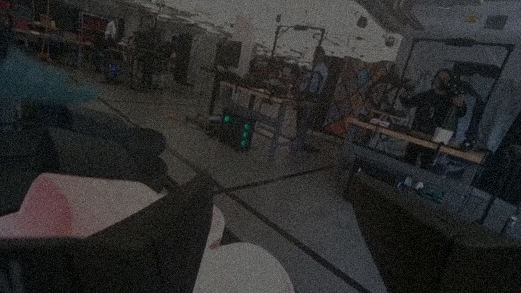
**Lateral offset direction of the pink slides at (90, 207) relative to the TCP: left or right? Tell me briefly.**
Left for the pink slides at (90, 207).

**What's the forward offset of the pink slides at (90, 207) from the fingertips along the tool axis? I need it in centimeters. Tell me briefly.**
It's 3.8 centimetres.

